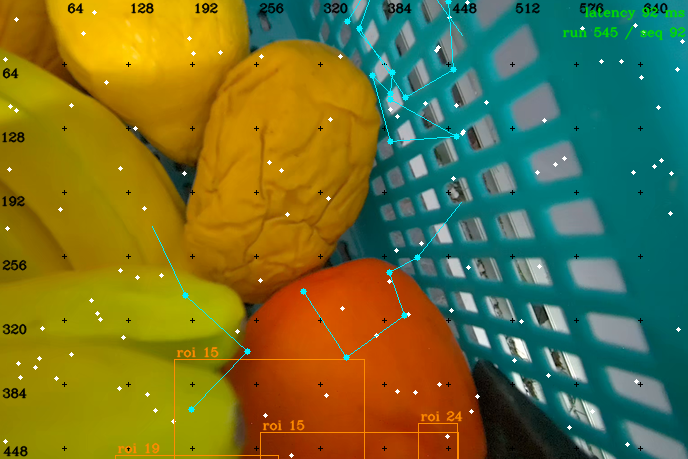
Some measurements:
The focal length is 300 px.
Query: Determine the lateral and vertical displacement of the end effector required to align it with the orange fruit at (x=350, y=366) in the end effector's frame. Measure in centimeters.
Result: Right: 0.3 cm, then up: 2.8 cm
